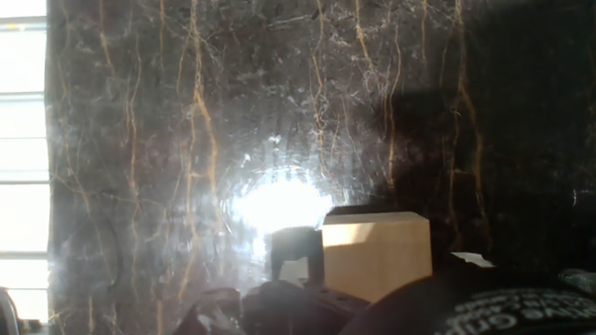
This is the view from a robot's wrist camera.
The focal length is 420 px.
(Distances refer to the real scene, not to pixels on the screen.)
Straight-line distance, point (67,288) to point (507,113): 27 centimetres.
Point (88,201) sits 24 centimetres from the camera.
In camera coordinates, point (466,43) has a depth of 23 centimetres.
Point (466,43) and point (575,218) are 11 centimetres apart.
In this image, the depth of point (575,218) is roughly 23 centimetres.
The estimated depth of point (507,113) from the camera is 23 centimetres.
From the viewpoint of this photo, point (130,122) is 24 centimetres away.
